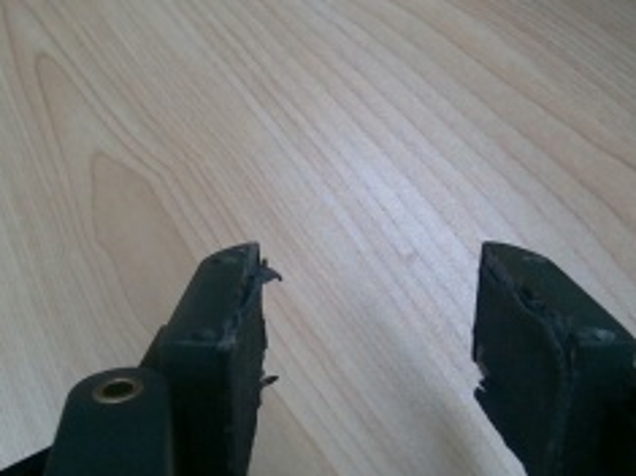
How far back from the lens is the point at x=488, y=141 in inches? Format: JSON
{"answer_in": 6.9}
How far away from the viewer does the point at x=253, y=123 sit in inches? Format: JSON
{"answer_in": 7.6}
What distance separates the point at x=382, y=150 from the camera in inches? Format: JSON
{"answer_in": 7.1}
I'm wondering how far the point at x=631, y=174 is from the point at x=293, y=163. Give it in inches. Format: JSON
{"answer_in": 3.8}
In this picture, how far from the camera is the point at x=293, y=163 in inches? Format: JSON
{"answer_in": 7.2}
